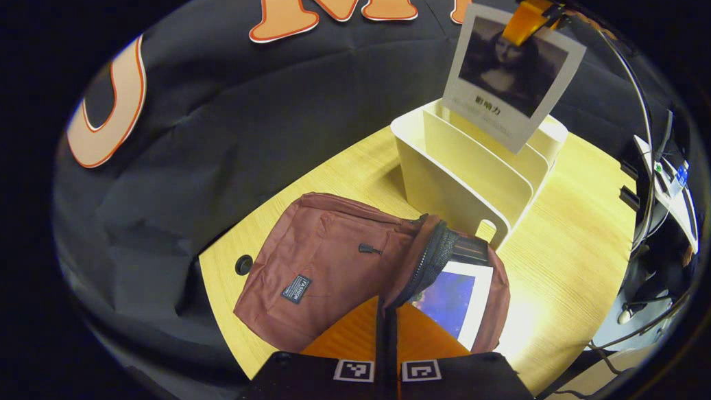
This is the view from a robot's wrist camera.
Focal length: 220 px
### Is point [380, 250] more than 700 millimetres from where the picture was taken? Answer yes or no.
no

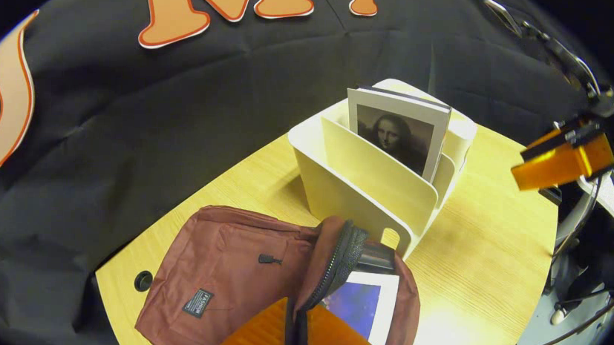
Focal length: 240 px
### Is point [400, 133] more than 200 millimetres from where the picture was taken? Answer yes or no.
yes

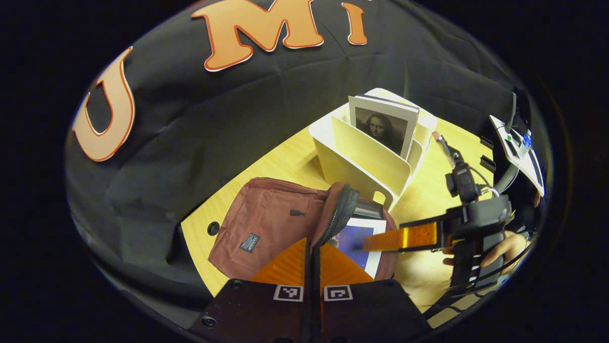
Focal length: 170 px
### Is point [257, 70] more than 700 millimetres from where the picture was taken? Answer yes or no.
no

